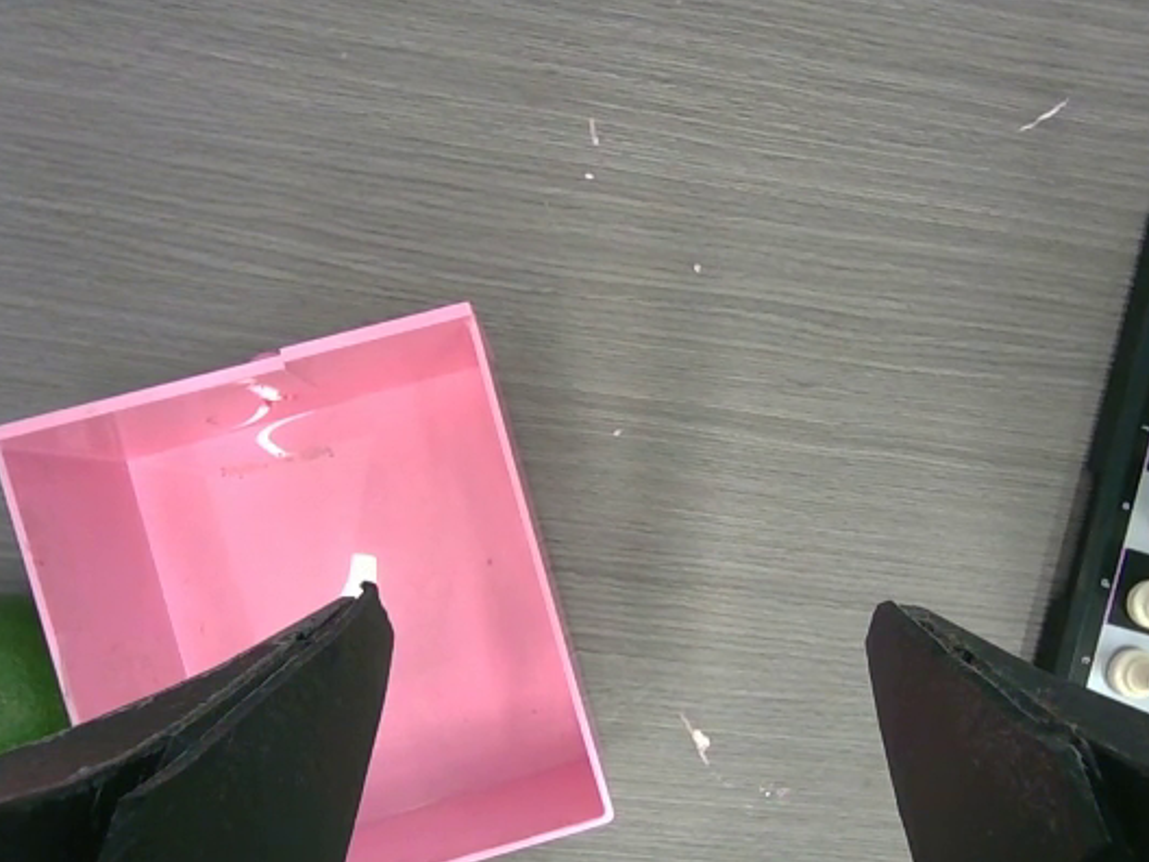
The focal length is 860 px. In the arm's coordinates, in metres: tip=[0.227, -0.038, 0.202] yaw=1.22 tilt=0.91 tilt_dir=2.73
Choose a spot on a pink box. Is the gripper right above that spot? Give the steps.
Pink box: at (434, 623)
Spot straight below the gripper: (599, 581)
Offset right in the picture ~ -0.064 m
Offset up in the picture ~ -0.017 m
Picture right, in the arm's axes = (cos(yaw), sin(yaw)) = (cos(1.22), sin(1.22)) = (0.344, 0.939)
Picture up, in the arm's axes = (-sin(yaw), cos(yaw)) = (-0.939, 0.344)
Move = offset right * picture right + offset up * picture up = -0.064 * (0.344, 0.939) + (-0.017) * (-0.939, 0.344) = (-0.006, -0.066) m
Target = tip + move = (0.227, -0.038) + (-0.006, -0.066) = (0.221, -0.104) m
Length of the move = sqrt((-0.006)**2 + (-0.066)**2) = 0.066 m
Lined up (within 0.02 m)? 0.066 >= 0.02, so no
